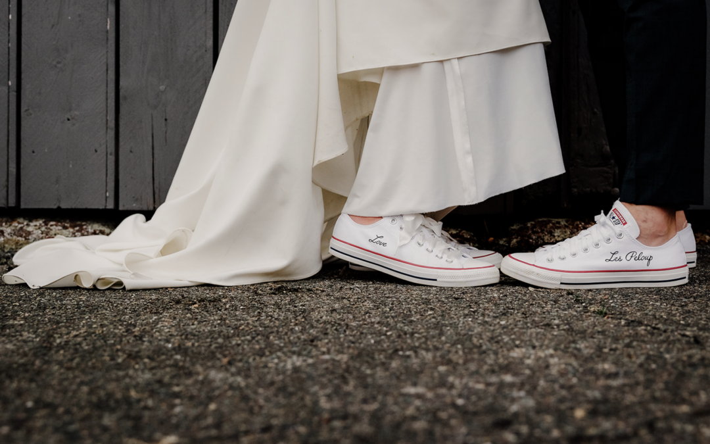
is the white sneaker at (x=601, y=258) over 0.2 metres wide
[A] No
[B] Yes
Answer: [A]
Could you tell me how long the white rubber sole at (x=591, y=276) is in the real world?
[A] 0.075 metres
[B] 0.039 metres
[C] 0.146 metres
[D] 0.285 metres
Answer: [D]
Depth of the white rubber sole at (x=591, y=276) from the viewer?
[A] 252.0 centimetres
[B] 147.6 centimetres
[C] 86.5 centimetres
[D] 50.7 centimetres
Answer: [C]
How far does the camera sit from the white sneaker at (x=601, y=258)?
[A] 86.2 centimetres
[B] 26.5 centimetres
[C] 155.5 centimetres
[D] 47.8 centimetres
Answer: [A]
